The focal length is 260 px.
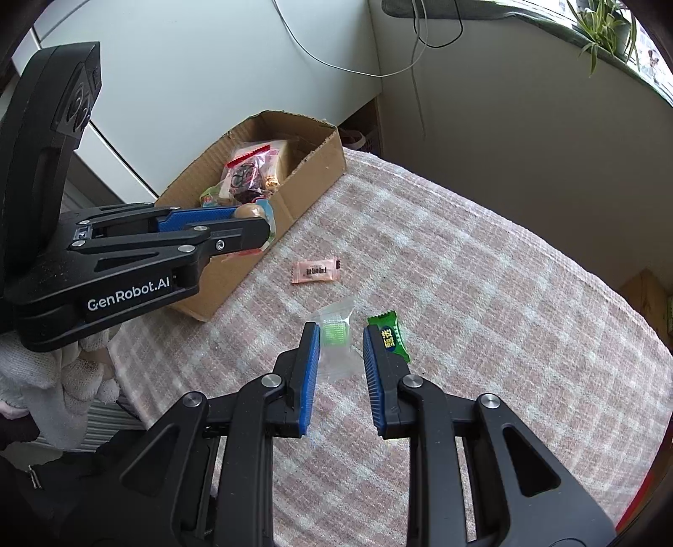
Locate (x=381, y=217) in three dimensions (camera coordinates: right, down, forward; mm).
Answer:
(46, -50, 265)

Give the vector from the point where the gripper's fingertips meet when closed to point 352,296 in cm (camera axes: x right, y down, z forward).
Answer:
(1.2, -0.9, 10.5)

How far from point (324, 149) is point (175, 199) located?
219 mm

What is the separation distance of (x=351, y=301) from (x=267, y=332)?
0.085m

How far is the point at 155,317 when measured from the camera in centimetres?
26.7

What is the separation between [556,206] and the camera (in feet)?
1.605

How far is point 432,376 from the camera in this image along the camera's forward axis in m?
0.188

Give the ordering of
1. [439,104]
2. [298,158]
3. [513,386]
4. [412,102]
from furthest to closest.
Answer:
[412,102] > [439,104] > [298,158] > [513,386]

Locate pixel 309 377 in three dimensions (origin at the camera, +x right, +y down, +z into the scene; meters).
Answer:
(-0.010, 0.037, 0.081)

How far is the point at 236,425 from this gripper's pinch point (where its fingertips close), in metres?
0.079

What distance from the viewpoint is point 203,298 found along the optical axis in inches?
8.87

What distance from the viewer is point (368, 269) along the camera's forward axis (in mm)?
243

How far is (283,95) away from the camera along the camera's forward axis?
1.324 feet

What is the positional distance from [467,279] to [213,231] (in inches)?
8.21

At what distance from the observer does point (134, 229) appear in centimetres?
12.0

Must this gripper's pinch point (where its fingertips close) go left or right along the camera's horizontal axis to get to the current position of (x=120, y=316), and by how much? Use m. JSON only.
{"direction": "left", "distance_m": 0.072}

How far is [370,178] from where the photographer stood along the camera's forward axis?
0.958 ft

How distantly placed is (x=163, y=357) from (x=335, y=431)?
0.694 ft

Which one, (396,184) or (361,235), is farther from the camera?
(396,184)

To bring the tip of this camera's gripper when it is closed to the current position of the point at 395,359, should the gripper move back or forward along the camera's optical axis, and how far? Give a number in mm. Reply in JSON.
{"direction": "back", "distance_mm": 39}

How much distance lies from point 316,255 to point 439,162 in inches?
24.17

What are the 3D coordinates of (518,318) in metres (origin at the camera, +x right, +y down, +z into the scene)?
(0.163, 0.048, 0.190)

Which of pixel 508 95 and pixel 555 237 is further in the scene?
pixel 555 237

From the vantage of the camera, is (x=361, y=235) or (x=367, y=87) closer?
(x=361, y=235)

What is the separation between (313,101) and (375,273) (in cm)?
43.0

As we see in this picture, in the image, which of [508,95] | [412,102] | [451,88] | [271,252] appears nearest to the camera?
[271,252]

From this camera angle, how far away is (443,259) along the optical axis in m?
0.231
